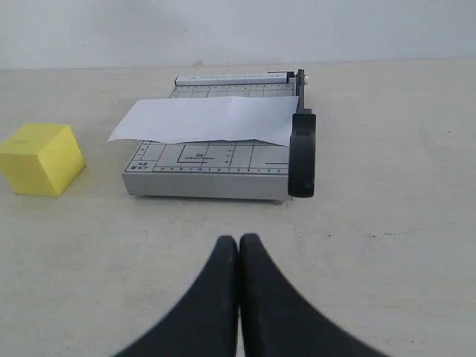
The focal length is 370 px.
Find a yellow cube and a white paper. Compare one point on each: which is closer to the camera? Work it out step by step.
Yellow cube: pixel (42, 159), depth ~ 38.9 cm
White paper: pixel (172, 120), depth ~ 45.4 cm
Compare the depths: 38.9 < 45.4
Closer: yellow cube
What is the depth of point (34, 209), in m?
0.405
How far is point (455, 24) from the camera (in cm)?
56.3
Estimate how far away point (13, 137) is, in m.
0.413
